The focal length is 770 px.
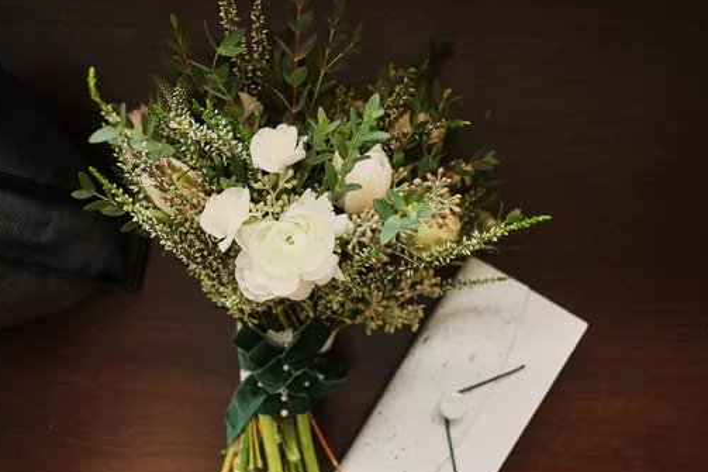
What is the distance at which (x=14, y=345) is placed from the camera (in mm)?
1024

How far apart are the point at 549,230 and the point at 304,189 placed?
0.43m

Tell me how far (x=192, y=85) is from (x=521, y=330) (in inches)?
19.7

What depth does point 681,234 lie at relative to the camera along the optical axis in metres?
0.98

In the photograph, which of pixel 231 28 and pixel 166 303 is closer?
pixel 231 28

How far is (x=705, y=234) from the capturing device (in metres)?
0.98

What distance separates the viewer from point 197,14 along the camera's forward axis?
1049 millimetres

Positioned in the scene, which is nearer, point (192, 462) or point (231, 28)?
point (231, 28)

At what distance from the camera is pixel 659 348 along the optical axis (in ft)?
3.17

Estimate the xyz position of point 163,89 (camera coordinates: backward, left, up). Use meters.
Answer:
(-0.69, 0.17, 0.13)

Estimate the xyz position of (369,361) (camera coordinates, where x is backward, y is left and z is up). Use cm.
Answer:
(-98, -2, -16)

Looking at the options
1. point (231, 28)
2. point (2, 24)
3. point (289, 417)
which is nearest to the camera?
point (231, 28)

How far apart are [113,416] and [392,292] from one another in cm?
45

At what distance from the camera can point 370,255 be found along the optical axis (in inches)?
25.9

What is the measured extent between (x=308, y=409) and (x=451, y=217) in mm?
316

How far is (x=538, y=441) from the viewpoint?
0.96 meters

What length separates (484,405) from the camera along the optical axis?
95 cm

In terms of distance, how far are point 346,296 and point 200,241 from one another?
6.0 inches

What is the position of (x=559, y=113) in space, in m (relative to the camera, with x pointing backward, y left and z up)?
(-1.01, -0.27, 0.16)

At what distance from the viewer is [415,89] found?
0.77 metres

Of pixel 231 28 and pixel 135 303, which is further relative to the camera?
pixel 135 303

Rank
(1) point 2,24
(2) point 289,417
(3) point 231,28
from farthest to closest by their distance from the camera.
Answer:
(1) point 2,24 → (2) point 289,417 → (3) point 231,28

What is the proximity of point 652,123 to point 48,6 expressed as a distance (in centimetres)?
83
